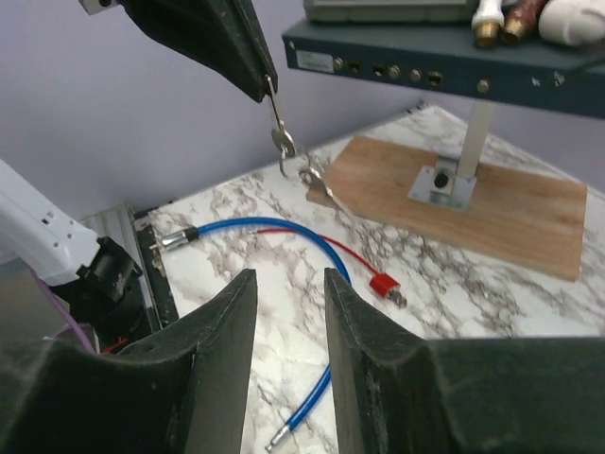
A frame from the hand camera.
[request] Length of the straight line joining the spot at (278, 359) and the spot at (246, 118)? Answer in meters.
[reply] about 0.485 m
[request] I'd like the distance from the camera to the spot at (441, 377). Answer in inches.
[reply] about 1.3 in
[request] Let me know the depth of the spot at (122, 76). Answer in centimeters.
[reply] about 60.1 cm
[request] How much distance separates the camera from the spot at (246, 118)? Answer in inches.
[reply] about 29.7 in
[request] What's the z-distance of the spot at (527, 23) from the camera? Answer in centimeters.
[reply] about 33.9 cm
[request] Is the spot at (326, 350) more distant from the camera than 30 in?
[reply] nope
